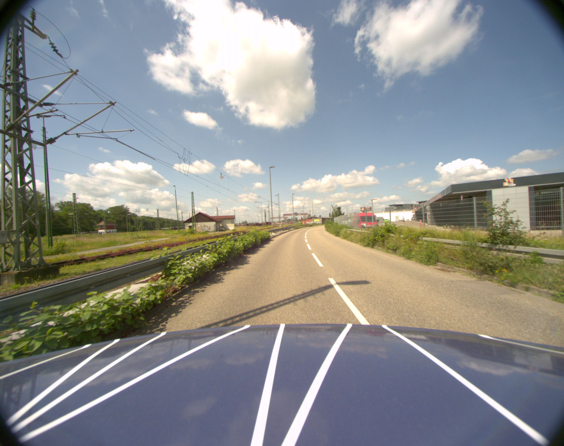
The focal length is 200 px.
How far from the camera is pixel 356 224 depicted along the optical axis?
19238 mm

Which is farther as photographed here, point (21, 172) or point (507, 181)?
point (507, 181)

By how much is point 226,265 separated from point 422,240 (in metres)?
8.01

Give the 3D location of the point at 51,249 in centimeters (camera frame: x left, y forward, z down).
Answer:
(2098, 1796, 219)

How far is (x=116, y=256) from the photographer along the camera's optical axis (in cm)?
1505

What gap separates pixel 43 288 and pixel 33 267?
2129mm

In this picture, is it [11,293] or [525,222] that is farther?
[525,222]

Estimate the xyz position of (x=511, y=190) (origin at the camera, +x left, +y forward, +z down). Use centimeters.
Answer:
(-1598, 1389, -242)

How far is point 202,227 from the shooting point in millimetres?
62861

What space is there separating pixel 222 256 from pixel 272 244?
8259 millimetres

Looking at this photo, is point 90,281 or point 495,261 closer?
point 495,261

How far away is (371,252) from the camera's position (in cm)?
1093

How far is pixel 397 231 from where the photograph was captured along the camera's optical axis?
414 inches

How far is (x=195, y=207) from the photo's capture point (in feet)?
195

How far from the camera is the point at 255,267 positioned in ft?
25.2

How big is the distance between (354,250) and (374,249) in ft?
3.55

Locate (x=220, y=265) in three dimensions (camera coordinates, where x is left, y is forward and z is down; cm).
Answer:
(208, 658, 132)

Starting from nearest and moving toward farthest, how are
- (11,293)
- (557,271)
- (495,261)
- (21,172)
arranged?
(557,271) < (495,261) < (11,293) < (21,172)

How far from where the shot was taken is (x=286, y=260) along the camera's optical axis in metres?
9.00

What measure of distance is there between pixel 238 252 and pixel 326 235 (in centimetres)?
1739

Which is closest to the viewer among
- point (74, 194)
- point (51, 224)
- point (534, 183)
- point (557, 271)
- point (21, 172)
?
point (557, 271)

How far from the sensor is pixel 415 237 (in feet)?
30.1

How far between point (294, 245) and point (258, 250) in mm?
3138
